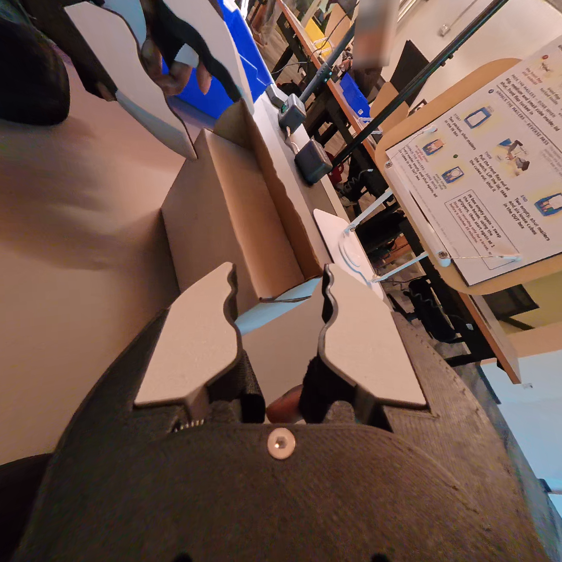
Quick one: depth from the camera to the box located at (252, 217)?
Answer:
17.6 centimeters
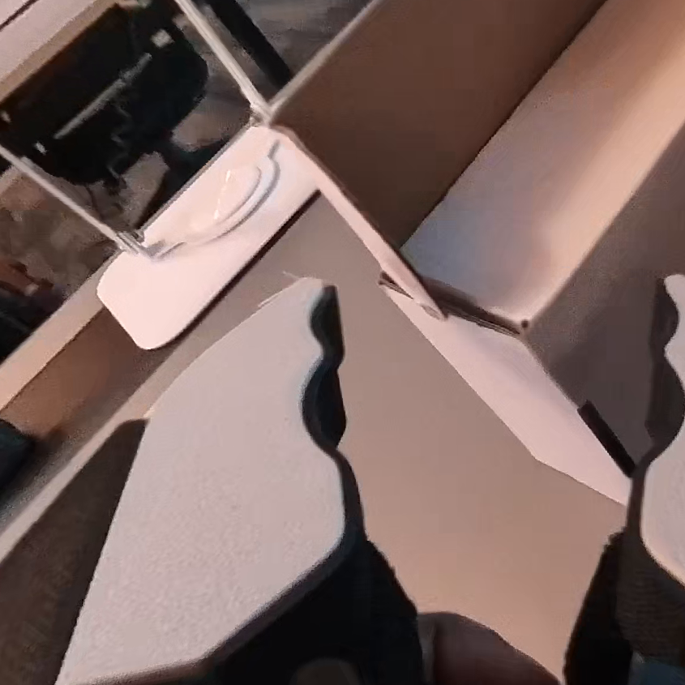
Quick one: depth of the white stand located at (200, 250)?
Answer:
49.5 centimeters
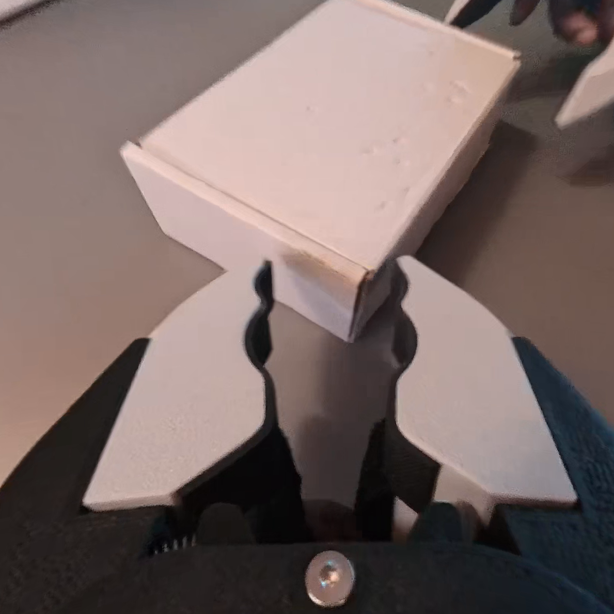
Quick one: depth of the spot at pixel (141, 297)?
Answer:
19.0 centimeters
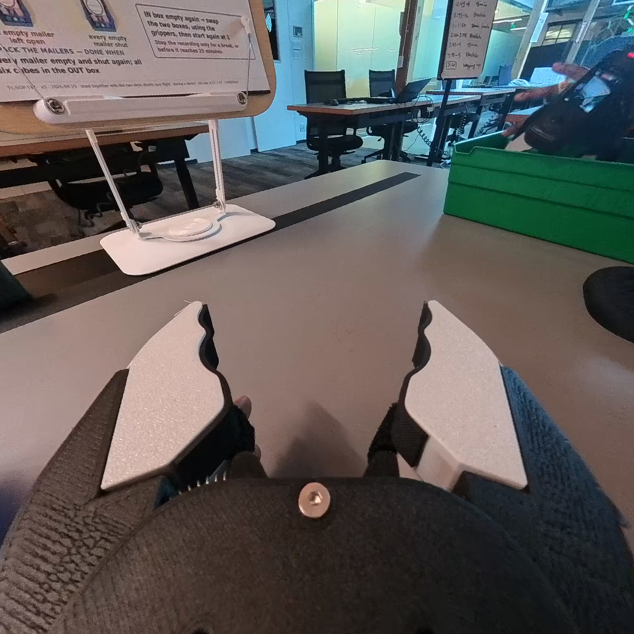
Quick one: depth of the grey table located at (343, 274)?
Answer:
31.9 centimeters
